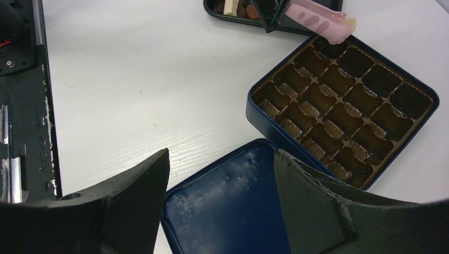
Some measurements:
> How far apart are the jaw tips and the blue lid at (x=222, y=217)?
0.181 meters
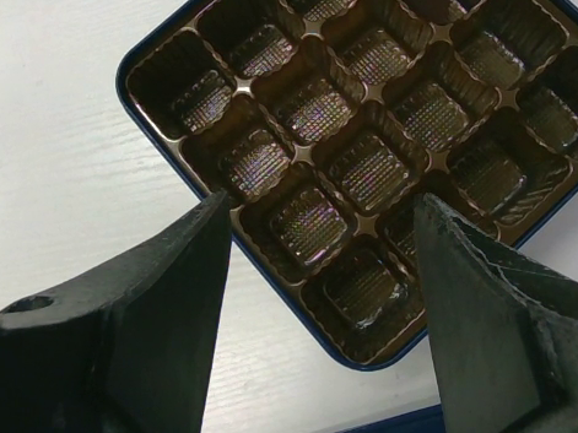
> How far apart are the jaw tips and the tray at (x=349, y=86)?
0.129 meters
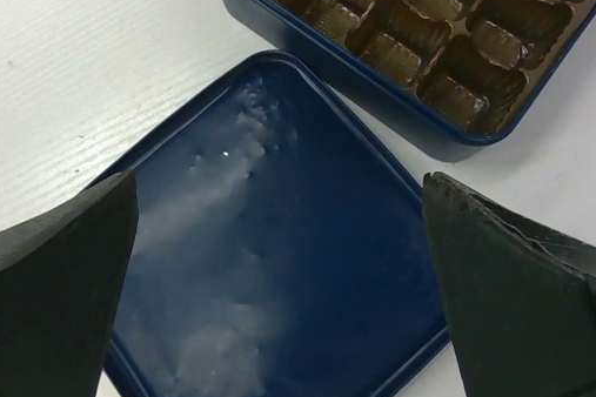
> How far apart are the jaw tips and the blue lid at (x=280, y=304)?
0.148 meters
